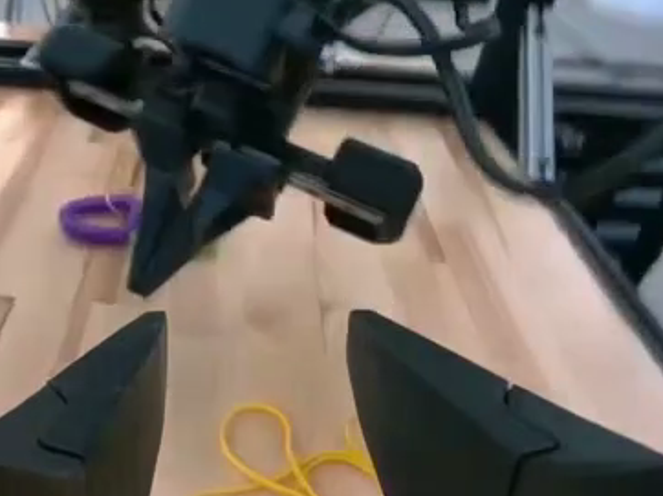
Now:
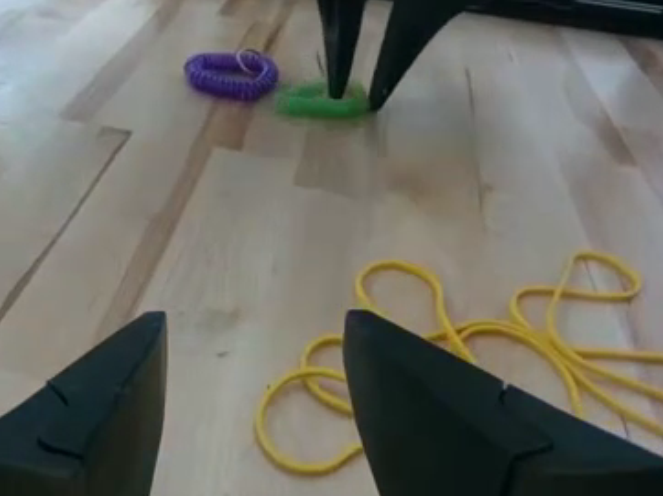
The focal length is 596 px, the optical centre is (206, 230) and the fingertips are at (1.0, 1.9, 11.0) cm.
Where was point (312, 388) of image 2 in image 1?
out of view
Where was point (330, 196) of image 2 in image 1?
[197, 341]
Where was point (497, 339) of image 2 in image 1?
[336, 468]
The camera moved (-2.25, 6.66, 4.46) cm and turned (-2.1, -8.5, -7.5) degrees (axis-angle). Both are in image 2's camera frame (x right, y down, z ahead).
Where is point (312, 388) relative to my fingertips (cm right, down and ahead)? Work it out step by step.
In image 1: out of view, so can't triangulate
Depth by eye ≈ 19.3 cm
Right of the camera = (x - centre x) · depth / focal length = (312 - 206) · 19.3 / 596 = 3.4 cm
Down from the camera = (y - centre y) · depth / focal length = (388 - 230) · 19.3 / 596 = 5.1 cm
From the fingertips = (right, down, depth) - fingertips = (3.4, 5.1, 19.3) - (1.0, 1.9, 11.0) = (2.4, 3.2, 8.3) cm
If I closed now, would that point be between the fingertips? no
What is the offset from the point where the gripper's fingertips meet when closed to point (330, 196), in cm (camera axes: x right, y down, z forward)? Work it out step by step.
In image 1: (197, 341)
Lens distortion: small
Corrected for the turn = (197, 341) rotated by (2.1, 8.5, 7.5) degrees = (272, 323)
Parallax in y = 323 - 196 = 127 px
Pixels from centre = 323 - 230 = 93 px
Depth = (focal length · move down - pixels from centre · move ahead) / parallax = (596 · 6.66 - 93 · 4.46) / 127 = (3969.36 - 414.78) / 127 = 3554.58 / 127 = 28.0 cm
Right of the camera = (x - centre x) · depth / focal length = (330 - 206) · 28.0 / 596 = 5.8 cm
Down from the camera = (y - centre y) · depth / focal length = (196 - 230) · 28.0 / 596 = -1.6 cm
From the fingertips = (right, down, depth) - fingertips = (5.8, -1.6, 28.0) - (1.0, 1.9, 11.0) = (4.8, -3.5, 17.0) cm
If I closed now, would that point be between the fingertips? no
